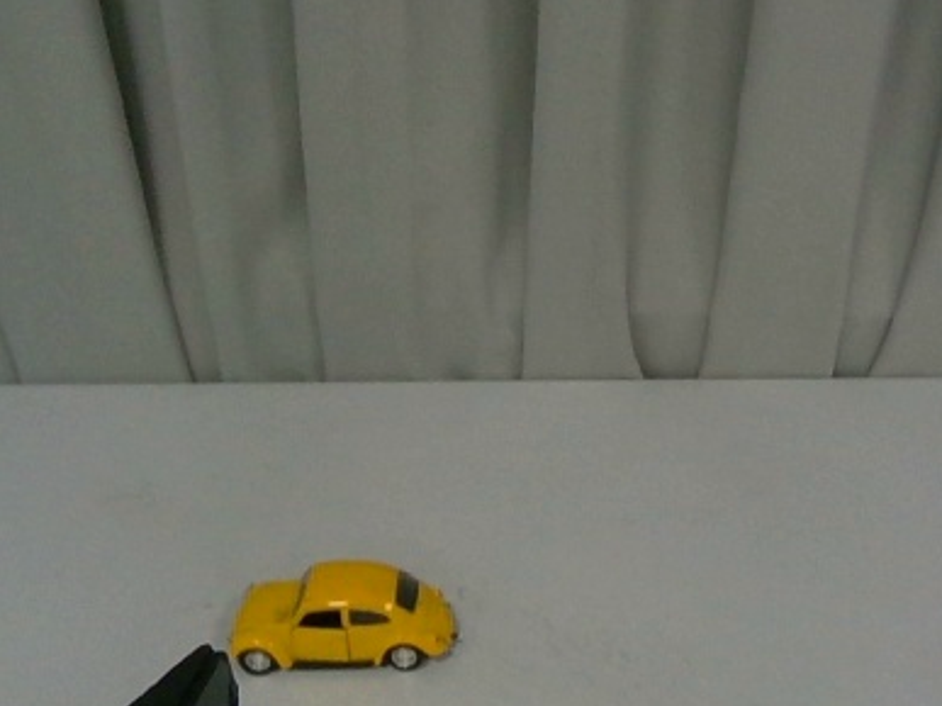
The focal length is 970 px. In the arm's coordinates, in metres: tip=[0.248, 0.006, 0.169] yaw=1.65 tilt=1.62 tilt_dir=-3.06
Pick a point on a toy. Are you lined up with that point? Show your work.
Toy: at (354, 612)
Where the gripper would land if lowered vertically: below the image
Offset right in the image: about -0.080 m
Offset up in the image: about 0.268 m
Image right, in the arm's axes = (cos(yaw), sin(yaw)) = (cos(1.65), sin(1.65)) = (-0.079, 0.997)
Image up, in the arm's axes = (-sin(yaw), cos(yaw)) = (-0.997, -0.079)
Move = offset right * image right + offset up * image up = -0.080 * (-0.079, 0.997) + 0.268 * (-0.997, -0.079) = (-0.261, -0.101) m
Goal = tip + move = (0.248, 0.006) + (-0.261, -0.101) = (-0.013, -0.095) m
Distance to move = sqrt((-0.261)^2 + (-0.101)^2) = 0.280 m
Lined up (within 0.02 m)? 0.280 >= 0.02, so no
